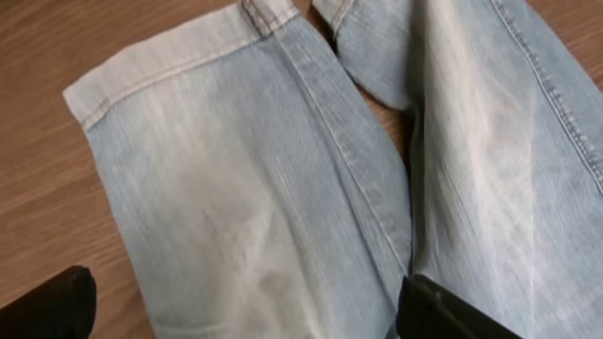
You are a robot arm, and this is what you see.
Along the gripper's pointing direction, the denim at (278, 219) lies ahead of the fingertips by 18.6 centimetres.
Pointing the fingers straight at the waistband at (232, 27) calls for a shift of 1.4 centimetres left and 1.0 centimetres up.
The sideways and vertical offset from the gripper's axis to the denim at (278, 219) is 2.1 centimetres right and 11.7 centimetres down.
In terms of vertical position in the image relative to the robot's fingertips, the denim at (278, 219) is further up.
